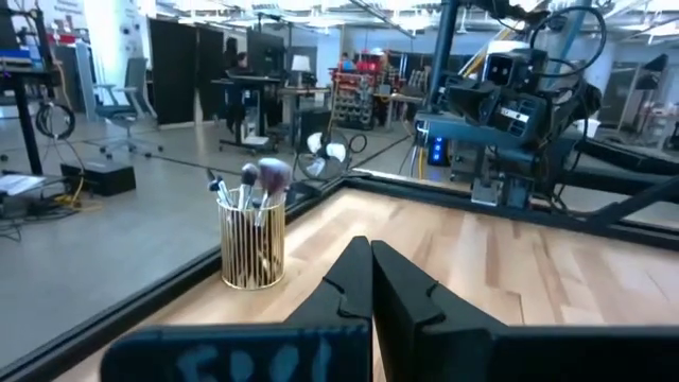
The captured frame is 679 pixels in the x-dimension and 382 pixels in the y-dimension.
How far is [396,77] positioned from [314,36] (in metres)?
1.28

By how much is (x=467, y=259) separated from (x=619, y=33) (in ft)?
15.21

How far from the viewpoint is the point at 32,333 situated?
1.39m

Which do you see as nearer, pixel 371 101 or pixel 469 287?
pixel 469 287

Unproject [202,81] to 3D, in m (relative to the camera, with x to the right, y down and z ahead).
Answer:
(-1.847, -1.484, 4.493)

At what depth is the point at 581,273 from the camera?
1.612ft

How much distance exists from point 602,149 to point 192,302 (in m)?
1.11

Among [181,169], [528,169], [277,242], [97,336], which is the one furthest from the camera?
[181,169]

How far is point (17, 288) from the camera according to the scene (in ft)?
5.40

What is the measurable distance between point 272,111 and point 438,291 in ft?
14.80

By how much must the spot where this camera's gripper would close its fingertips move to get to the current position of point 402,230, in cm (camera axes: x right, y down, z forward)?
(9.3, 4.4, 47.9)

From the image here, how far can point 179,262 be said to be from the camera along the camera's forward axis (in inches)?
77.32

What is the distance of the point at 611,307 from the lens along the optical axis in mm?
417

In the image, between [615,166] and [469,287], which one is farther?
[615,166]

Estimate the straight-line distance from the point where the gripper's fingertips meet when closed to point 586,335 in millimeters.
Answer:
75

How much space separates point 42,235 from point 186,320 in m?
2.50

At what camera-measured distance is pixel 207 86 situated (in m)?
4.50

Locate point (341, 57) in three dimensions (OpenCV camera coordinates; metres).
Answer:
(-0.021, -1.892, 4.760)

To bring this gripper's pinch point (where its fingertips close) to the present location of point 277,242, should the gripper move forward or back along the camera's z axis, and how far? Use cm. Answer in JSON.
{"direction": "forward", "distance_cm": 30.2}

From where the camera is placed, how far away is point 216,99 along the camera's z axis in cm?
448.9

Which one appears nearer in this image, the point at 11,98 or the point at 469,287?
the point at 469,287

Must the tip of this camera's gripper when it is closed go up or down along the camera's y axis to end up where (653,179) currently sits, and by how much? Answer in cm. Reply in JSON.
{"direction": "up", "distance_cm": 5.4}

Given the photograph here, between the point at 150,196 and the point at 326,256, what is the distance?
9.311 feet

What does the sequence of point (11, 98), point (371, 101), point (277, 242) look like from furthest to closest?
point (371, 101)
point (11, 98)
point (277, 242)

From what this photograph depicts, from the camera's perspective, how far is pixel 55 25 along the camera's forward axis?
3.73 m

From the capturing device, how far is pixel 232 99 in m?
4.19

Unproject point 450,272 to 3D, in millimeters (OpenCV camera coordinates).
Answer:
(147, 107, 469)
